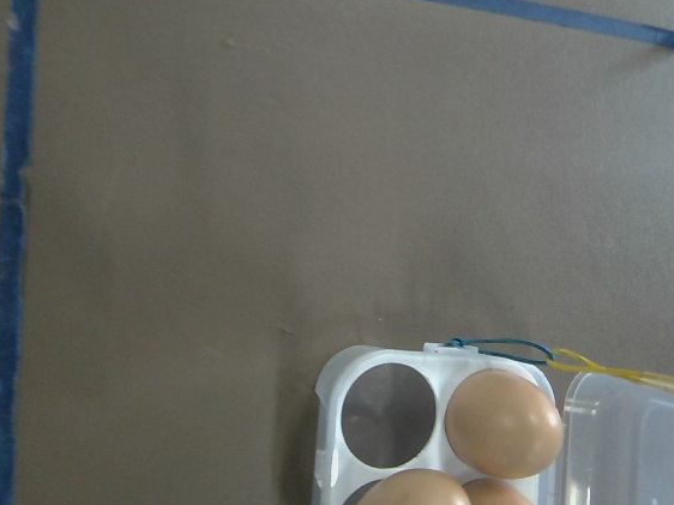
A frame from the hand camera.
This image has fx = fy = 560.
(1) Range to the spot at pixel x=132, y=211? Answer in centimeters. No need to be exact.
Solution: 23 cm
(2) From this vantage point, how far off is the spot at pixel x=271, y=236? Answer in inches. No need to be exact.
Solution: 10 in
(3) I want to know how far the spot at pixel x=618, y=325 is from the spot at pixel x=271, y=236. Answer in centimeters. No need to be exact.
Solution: 19 cm
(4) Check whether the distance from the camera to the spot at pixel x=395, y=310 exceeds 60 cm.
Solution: No
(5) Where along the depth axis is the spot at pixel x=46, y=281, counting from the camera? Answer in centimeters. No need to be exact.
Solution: 22 cm
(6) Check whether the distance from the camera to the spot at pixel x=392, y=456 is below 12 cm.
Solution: No
